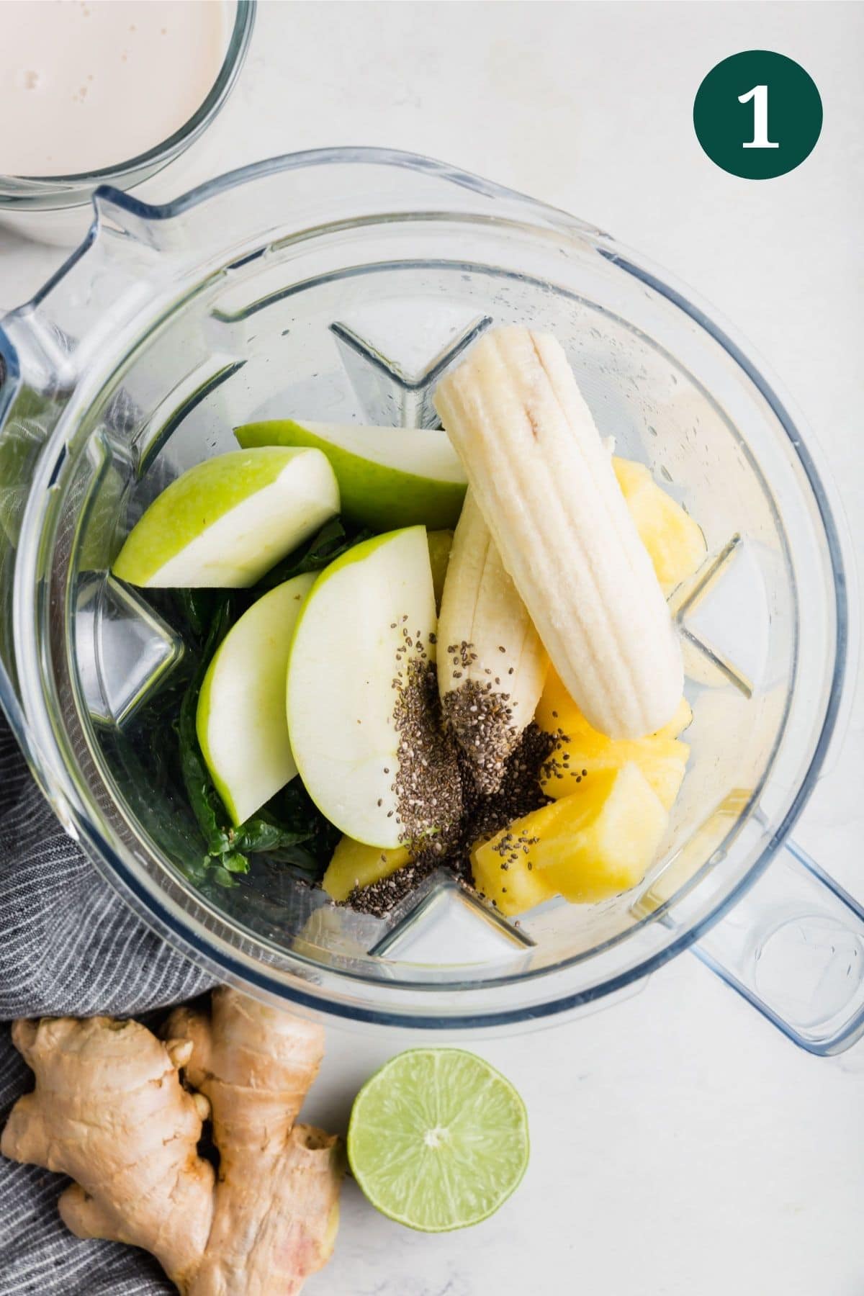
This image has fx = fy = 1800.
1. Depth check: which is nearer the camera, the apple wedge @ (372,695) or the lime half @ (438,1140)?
the apple wedge
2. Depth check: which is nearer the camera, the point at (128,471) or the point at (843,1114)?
the point at (128,471)
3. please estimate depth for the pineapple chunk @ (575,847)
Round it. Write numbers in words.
forty-two centimetres
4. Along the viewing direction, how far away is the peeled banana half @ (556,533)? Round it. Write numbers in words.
forty centimetres
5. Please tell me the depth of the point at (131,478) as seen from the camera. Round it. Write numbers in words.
forty-four centimetres
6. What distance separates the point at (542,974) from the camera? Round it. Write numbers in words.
forty-three centimetres
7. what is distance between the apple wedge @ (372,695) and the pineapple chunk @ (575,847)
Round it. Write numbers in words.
six centimetres
